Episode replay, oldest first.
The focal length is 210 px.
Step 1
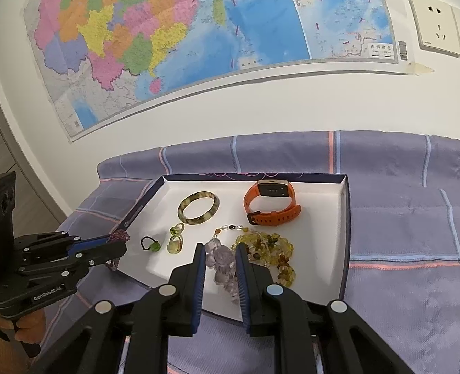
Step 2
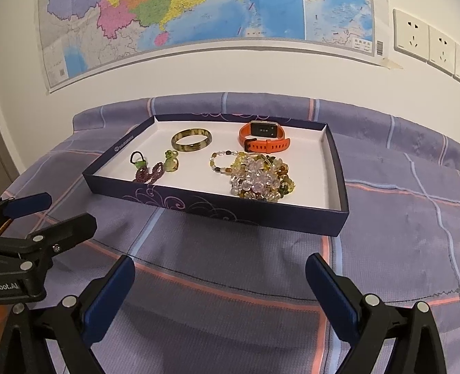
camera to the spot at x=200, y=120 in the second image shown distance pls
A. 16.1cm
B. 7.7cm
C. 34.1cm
C.
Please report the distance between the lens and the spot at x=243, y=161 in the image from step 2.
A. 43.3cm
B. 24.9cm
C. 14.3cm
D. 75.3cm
B.
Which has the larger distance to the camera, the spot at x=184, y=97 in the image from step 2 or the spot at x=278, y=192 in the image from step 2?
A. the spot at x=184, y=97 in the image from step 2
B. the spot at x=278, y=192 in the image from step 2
A.
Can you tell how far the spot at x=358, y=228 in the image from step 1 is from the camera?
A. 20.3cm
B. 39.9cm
A.
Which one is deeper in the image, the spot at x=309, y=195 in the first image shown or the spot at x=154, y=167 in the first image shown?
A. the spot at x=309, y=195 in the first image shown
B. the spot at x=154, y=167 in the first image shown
B.
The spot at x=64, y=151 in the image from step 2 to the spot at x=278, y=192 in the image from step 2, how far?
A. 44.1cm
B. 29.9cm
A.
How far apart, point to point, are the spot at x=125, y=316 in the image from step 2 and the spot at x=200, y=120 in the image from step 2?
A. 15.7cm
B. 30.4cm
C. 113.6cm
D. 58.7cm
B.
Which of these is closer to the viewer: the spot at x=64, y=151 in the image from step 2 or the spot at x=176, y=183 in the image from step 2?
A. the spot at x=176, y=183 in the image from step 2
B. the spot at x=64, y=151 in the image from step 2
A.
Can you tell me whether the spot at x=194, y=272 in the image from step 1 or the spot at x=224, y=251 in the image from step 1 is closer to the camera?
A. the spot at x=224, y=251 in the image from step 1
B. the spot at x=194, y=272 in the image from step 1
B.
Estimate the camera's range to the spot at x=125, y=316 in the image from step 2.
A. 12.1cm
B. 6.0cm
A.
